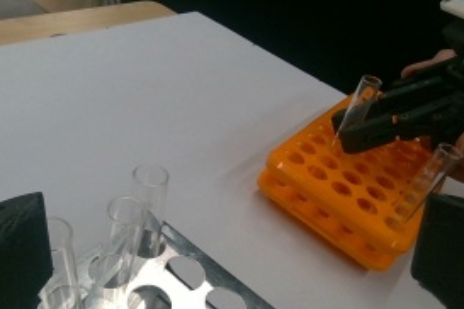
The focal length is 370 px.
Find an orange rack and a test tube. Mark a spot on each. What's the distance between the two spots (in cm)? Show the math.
Orange rack: at (335, 187), depth: about 29.3 cm
Test tube: at (446, 157), depth: about 22.9 cm
Gap in the image plane: about 4.8 cm
Depth gap = 29.3 - 22.9 = 6.4 cm
Distance = sqrt(gap in the image plane^2 + depth gap^2) = sqrt(4.8^2 + 6.4^2) = 8.0 cm
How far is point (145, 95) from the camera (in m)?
0.405
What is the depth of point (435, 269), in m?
0.083
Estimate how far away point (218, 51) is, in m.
0.535
